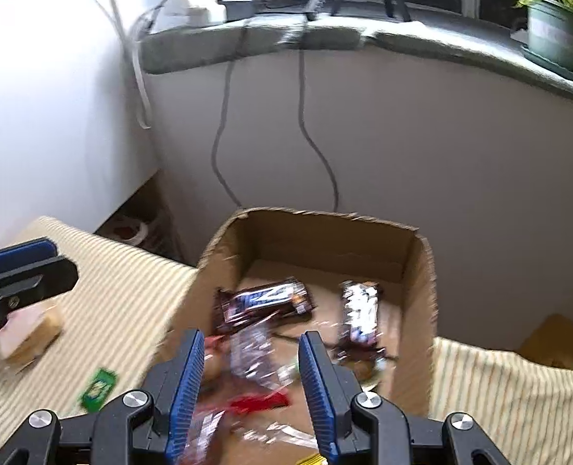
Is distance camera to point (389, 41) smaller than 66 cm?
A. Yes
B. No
A. Yes
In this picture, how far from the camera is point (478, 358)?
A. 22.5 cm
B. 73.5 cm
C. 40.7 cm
A. 22.5 cm
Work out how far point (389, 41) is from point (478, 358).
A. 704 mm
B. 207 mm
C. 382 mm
C. 382 mm
